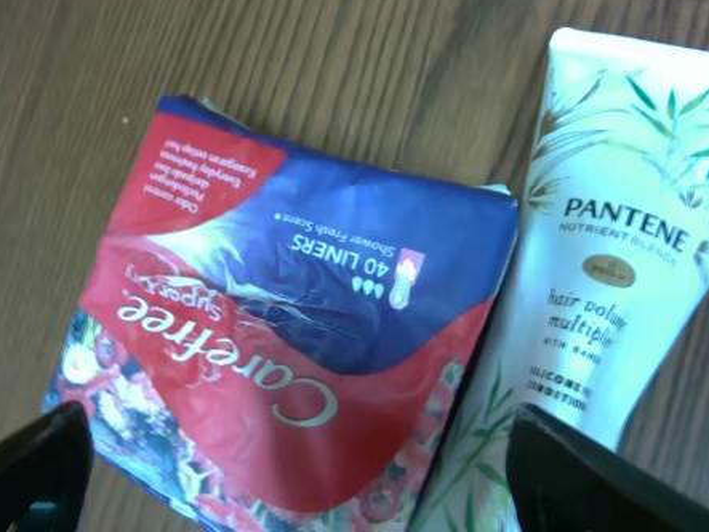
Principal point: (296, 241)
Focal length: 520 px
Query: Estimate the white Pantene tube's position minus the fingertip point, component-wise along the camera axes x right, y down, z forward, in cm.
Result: (11.0, -6.7, 5.6)
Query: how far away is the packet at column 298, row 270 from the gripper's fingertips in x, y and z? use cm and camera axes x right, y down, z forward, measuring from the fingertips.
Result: (0.1, -2.7, 5.4)
